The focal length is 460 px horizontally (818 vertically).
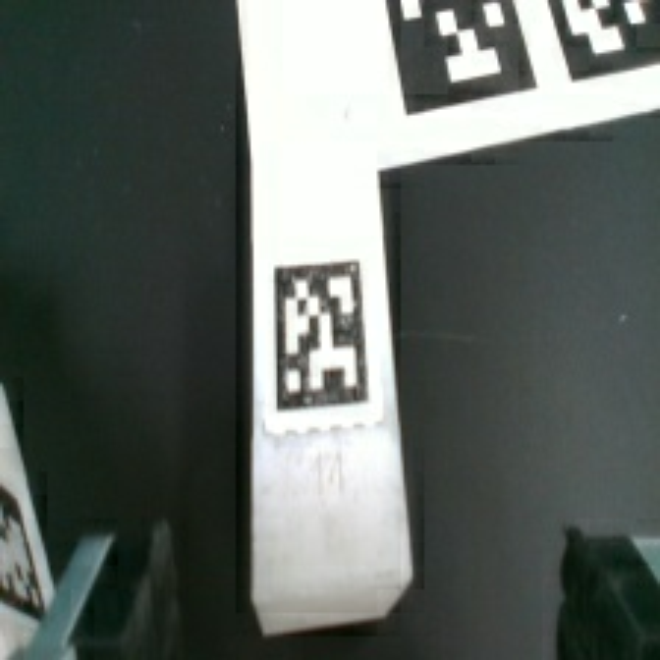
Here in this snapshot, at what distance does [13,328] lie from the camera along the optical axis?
0.130m

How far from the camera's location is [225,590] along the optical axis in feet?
0.380

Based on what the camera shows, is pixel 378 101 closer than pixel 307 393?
No

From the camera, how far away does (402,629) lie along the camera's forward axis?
116 millimetres

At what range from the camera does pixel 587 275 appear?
14.7 cm

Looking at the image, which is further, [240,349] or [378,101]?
[378,101]

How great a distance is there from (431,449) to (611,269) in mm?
70

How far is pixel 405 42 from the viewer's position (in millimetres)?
166

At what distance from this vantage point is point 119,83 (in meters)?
0.153

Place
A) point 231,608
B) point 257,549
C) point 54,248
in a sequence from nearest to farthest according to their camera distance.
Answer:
point 257,549 → point 231,608 → point 54,248

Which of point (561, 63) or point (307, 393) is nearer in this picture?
point (307, 393)

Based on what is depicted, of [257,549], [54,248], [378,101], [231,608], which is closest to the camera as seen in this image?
[257,549]

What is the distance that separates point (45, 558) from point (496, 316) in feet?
0.416

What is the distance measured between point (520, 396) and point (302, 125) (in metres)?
0.076

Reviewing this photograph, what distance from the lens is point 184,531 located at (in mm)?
119

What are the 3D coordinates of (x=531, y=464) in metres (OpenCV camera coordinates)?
(0.055, 0.022, 0.130)

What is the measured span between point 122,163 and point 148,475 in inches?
2.31

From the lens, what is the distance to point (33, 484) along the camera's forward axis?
0.119 meters

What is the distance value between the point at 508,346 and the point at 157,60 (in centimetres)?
12.4

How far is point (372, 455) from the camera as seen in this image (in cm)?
9.5

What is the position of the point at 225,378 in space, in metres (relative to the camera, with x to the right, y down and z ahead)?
(-0.031, 0.008, 0.130)

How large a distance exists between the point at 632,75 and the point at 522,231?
6.2 centimetres

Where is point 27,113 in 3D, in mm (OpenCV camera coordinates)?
(-97, -38, 148)
